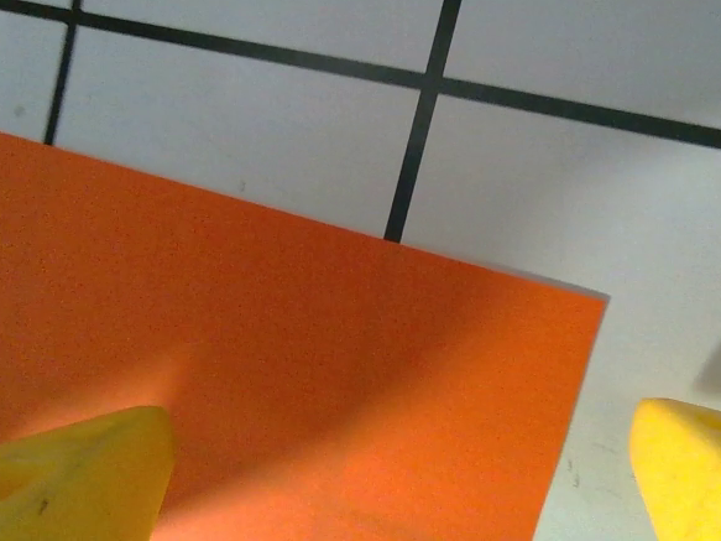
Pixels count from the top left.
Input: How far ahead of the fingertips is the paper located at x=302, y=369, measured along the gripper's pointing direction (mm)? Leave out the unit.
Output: 23
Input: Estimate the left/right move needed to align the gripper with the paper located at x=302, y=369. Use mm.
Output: left: 22
